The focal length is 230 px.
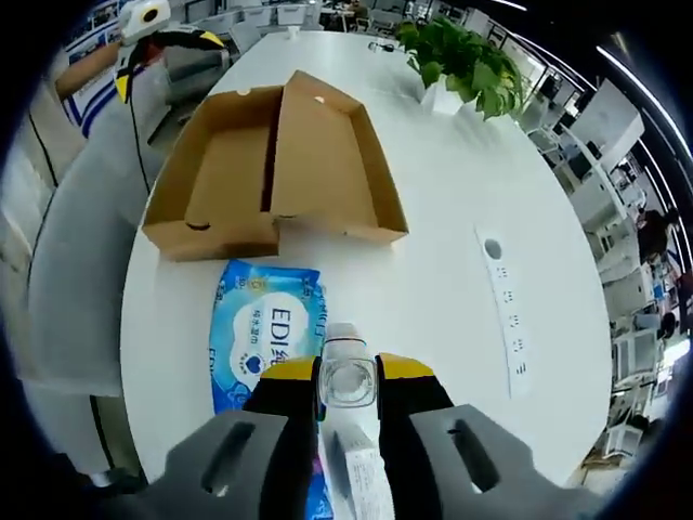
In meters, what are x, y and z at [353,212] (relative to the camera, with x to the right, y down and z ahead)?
(0.007, -0.053, 0.276)

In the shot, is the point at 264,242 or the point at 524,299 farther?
the point at 524,299

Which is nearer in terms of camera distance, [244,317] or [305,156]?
[244,317]

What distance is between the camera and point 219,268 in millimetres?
258

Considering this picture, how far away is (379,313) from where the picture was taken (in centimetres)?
26.5

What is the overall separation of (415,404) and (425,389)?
0.033 ft

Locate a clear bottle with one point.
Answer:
[347, 374]

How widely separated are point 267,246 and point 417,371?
0.689 feet

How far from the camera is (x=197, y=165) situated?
12.03 inches

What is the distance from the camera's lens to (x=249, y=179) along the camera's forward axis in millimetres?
318

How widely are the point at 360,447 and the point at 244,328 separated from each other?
156 mm

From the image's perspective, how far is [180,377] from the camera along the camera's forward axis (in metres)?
0.192

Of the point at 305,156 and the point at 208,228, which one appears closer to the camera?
the point at 208,228

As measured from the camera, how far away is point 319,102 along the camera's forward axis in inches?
13.81

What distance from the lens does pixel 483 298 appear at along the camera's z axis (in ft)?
0.965

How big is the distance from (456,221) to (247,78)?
703 millimetres

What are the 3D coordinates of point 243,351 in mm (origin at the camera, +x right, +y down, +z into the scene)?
(-98, 90, 185)

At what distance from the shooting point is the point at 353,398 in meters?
0.091
